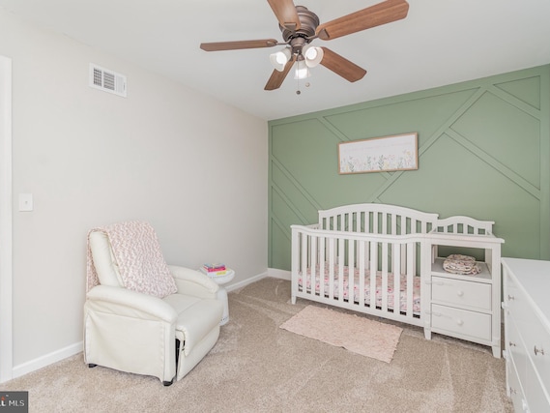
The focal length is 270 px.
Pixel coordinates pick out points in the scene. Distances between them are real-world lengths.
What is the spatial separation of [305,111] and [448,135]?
68.4 inches

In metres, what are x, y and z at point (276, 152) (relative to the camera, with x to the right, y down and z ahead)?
(0.03, -0.83, 4.13)

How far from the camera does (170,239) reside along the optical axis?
2794 millimetres

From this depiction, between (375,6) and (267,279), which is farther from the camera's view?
(267,279)

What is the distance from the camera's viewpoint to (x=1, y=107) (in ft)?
5.61

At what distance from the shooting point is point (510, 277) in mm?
1440

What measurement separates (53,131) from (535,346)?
2.99m

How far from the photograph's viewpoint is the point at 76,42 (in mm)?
2066

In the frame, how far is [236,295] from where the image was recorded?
132 inches

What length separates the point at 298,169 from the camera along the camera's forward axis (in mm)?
3936

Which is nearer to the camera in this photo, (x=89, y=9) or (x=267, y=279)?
(x=89, y=9)

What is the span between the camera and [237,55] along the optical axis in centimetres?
226

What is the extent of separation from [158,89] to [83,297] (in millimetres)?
1984

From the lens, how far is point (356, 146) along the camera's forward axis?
341 centimetres

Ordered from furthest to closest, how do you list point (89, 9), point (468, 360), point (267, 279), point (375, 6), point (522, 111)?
point (267, 279) → point (522, 111) → point (468, 360) → point (89, 9) → point (375, 6)

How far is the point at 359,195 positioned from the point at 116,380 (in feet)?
9.81

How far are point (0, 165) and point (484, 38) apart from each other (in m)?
3.51

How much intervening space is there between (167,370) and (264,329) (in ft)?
3.29

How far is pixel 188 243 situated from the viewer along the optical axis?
2990 millimetres

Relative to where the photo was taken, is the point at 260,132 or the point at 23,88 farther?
the point at 260,132

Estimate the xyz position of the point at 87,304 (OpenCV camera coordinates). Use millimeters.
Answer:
(-1337, 695, 1899)

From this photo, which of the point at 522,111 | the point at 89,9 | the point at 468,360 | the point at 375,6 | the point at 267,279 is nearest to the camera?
the point at 375,6

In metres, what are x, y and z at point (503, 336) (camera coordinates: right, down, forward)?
(1.97, 1.12, 2.36)
